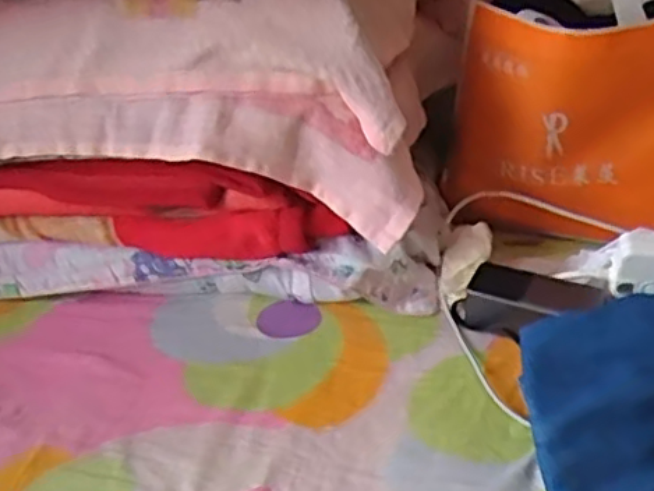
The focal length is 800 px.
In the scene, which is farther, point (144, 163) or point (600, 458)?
point (144, 163)

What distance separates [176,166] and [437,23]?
340 millimetres

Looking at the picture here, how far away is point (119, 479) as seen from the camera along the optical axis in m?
0.677

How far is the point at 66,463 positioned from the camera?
692mm

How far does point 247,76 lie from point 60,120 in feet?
0.665

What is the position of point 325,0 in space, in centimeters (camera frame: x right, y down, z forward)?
(0.0, -21.0, 70.3)

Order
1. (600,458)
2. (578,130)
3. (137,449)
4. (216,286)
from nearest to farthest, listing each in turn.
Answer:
(600,458)
(137,449)
(578,130)
(216,286)

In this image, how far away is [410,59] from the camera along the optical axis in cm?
80.6

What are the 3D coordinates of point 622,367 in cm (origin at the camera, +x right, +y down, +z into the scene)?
(23.8, 9.8, 62.9)

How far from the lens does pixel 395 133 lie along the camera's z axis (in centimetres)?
70.8

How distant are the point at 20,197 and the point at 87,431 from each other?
0.273 m

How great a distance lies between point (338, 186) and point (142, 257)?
0.239 meters

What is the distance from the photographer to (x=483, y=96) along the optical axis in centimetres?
81.2

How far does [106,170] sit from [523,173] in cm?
41.4

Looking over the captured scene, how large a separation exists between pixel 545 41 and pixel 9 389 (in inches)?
23.77

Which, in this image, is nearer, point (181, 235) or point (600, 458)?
point (600, 458)

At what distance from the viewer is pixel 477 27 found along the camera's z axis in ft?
2.646

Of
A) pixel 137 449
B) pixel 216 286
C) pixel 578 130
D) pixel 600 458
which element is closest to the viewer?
pixel 600 458

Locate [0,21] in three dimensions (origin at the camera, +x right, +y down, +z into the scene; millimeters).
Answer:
(-301, -206, 768)

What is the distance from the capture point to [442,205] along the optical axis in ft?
2.813

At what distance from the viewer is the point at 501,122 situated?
2.626 ft

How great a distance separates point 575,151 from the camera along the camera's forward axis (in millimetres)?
780
